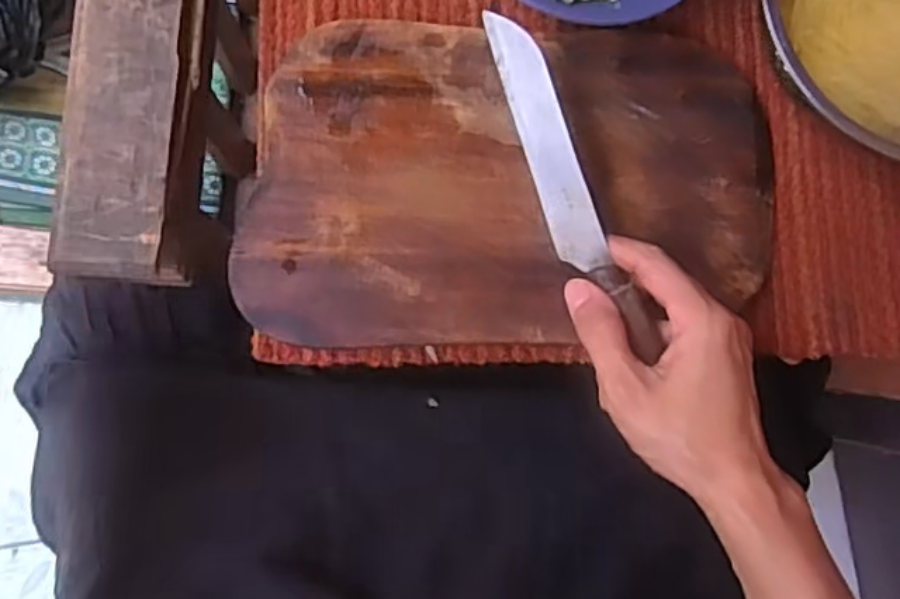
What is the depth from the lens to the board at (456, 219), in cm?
45.3
